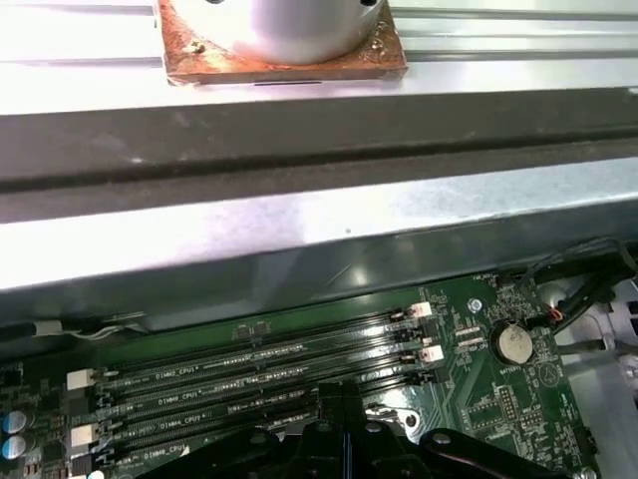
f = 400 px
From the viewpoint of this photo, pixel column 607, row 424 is 22.6 cm away.
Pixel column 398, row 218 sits 4.8 cm from the camera.
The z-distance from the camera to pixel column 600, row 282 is 24.1 cm.
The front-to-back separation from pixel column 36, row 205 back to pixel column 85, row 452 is 10.7 cm.
